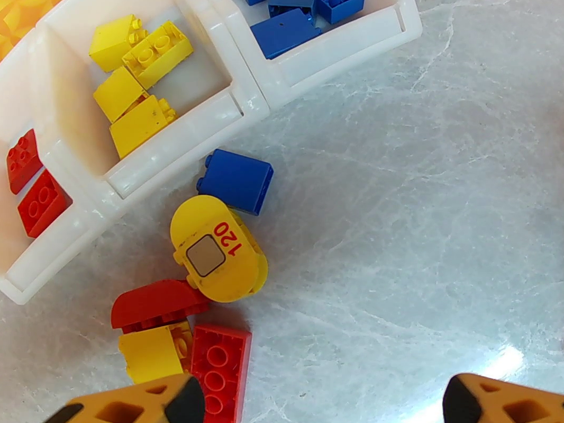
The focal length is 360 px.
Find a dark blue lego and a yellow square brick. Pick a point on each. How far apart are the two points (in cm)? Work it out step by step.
Dark blue lego: pixel (235, 179), depth: about 21.2 cm
Yellow square brick: pixel (155, 56), depth: about 22.4 cm
Gap across the image: about 11.9 cm
Depth gap = 22.4 - 21.2 = 1.2 cm
Distance = sqrt(gap across the image^2 + depth gap^2) = sqrt(11.9^2 + 1.2^2) = 12.0 cm
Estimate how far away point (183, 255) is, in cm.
18.8
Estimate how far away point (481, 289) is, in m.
0.209
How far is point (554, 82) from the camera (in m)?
0.235
